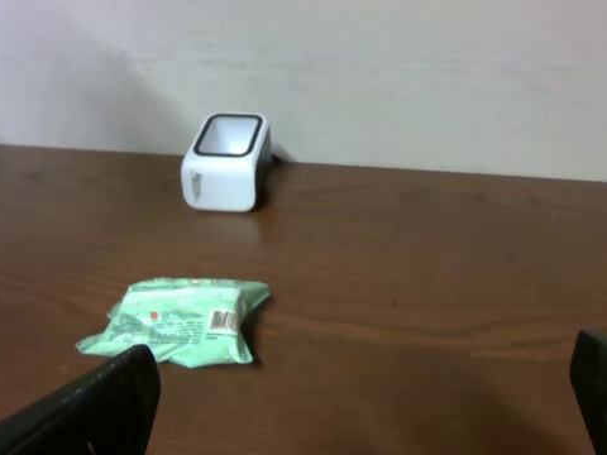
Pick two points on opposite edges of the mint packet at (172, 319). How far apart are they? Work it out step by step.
Physical size ≈ 6.5 cm
Opposite edges: (170, 361), (174, 279)
Apparent size = √((174 − 170)² + (361 − 279)²) = 82 px
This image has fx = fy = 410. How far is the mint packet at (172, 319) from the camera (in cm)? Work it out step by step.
Depth = focal length × physical size ÷ apparent size = 410 × 6.5 ÷ 82 = 32.5 cm
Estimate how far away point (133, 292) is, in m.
0.318
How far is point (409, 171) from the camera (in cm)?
61.9
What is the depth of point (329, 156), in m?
0.630
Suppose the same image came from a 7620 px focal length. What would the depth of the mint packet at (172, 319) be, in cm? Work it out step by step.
Depth = focal length × physical size ÷ apparent size = 7620 × 6.5 ÷ 82 = 604.0 cm
